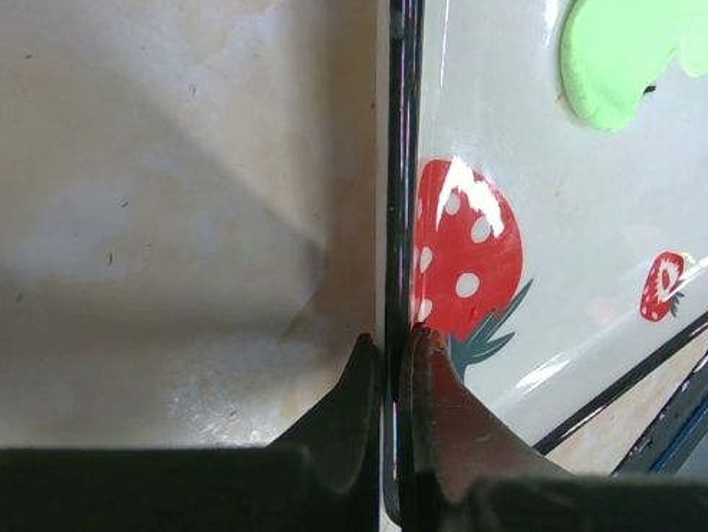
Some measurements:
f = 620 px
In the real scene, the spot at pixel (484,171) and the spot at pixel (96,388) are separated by 0.095 m, point to point.
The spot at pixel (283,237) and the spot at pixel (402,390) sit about 0.038 m from each other.
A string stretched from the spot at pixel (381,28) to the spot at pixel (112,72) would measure 0.048 m.
